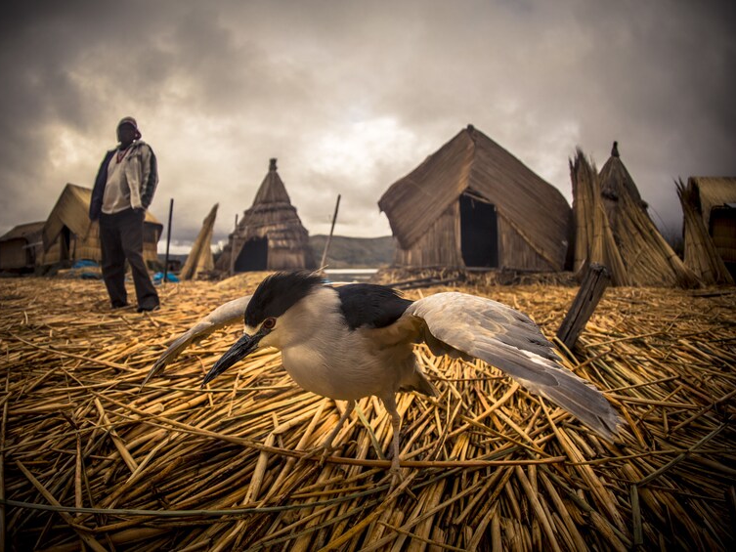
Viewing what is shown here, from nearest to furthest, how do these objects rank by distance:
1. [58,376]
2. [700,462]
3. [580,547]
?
1. [580,547]
2. [700,462]
3. [58,376]

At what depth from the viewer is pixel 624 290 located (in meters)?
4.70

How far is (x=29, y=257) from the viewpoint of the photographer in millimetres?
17699

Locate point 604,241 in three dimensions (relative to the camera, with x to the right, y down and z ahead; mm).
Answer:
(4295, -617, 5479)

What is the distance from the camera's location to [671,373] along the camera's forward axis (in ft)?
6.26

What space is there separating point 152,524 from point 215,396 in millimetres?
857

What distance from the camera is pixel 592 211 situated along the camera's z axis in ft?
19.2

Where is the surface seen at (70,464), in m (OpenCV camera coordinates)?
(-1.29, 0.82, 1.35)

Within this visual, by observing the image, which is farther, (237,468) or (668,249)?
(668,249)

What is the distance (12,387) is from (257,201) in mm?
12177

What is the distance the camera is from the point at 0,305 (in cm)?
431

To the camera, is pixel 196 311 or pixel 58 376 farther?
pixel 196 311

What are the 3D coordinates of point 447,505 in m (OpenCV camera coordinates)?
(0.30, 0.87, 1.15)

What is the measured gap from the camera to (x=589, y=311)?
6.77ft

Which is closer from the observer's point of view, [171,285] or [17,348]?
[17,348]

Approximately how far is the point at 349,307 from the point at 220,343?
1.78 meters

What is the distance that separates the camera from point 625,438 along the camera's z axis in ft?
4.74

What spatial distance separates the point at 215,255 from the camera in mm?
16453

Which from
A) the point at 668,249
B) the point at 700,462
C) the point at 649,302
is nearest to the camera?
the point at 700,462

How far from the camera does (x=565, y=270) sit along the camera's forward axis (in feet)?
22.4

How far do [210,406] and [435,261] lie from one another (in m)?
6.36

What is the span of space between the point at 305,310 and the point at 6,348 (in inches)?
104

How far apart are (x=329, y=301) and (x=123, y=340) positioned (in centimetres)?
229
